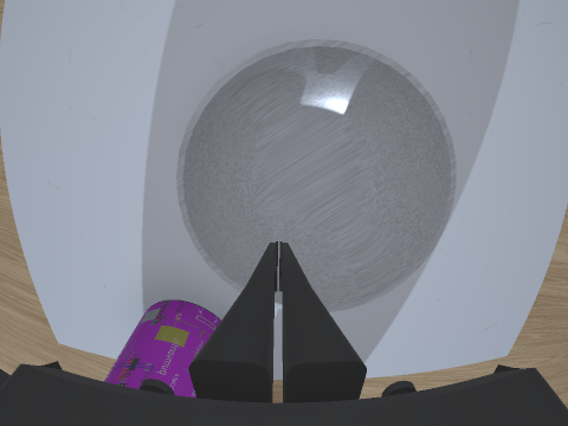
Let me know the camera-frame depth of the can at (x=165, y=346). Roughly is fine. 154 mm
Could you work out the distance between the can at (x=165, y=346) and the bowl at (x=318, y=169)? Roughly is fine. 135 mm
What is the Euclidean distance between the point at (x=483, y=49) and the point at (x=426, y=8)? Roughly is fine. 45 mm
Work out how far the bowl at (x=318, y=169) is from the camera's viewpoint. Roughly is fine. 166 mm
